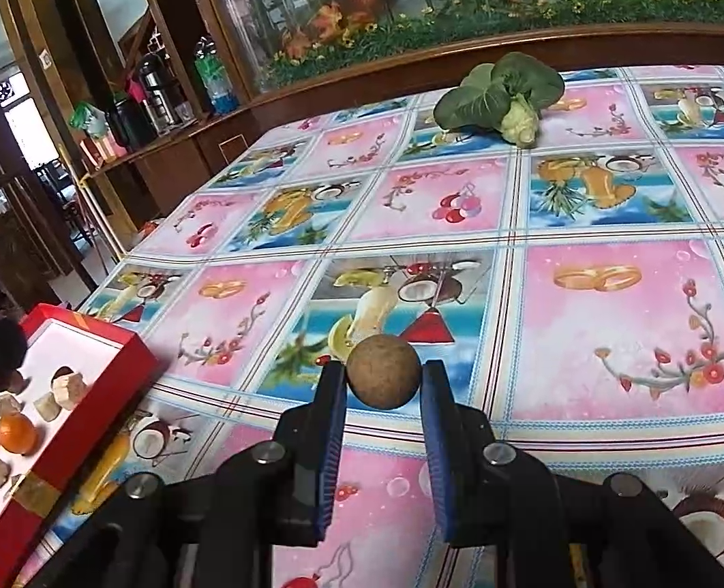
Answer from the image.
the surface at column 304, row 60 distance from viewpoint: 51 in
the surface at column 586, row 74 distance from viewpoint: 17 in
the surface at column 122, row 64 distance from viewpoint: 69 in
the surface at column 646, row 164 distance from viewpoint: 11 in
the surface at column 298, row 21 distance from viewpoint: 48 in
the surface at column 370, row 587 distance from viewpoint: 5 in
